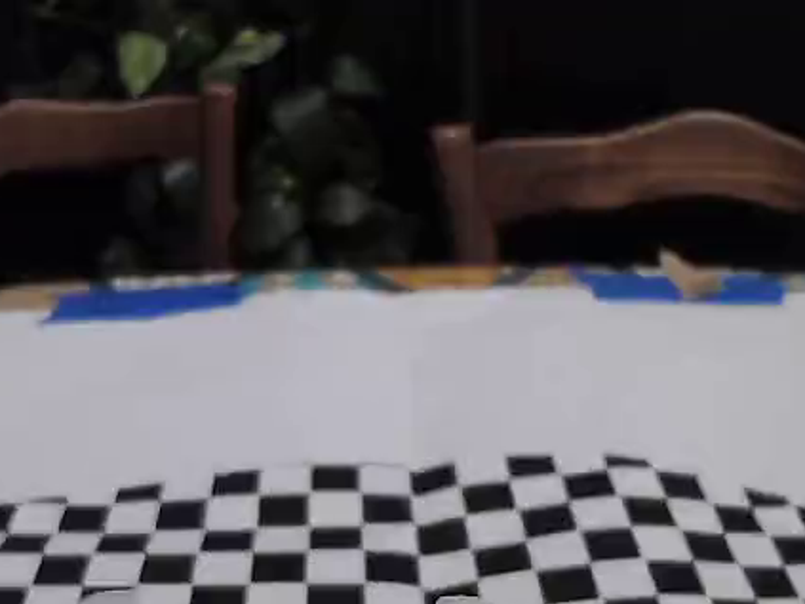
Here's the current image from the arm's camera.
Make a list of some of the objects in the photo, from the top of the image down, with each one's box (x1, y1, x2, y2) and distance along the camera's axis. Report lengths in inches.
green leafy plant: [11, 0, 415, 272]; 40.0 in
blue tape: [575, 271, 786, 305]; 23.7 in
blue tape: [46, 282, 244, 324]; 23.6 in

